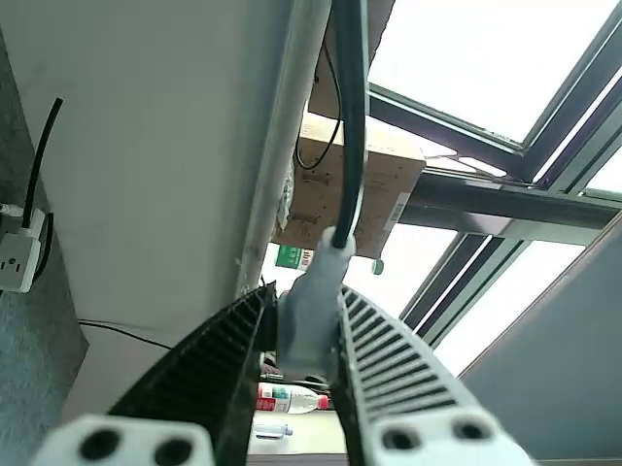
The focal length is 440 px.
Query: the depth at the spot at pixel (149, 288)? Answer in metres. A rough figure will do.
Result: 0.65
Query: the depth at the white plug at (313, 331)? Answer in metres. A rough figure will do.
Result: 0.11
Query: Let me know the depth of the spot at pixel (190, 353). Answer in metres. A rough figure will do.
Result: 0.10
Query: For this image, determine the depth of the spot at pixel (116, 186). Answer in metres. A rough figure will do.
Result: 0.50
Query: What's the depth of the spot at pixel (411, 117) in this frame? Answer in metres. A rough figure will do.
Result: 0.74
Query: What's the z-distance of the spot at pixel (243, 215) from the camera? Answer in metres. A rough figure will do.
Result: 0.54
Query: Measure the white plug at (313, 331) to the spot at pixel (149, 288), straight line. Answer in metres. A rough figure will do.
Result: 0.59
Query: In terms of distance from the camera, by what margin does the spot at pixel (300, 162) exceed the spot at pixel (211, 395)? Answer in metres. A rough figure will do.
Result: 0.46
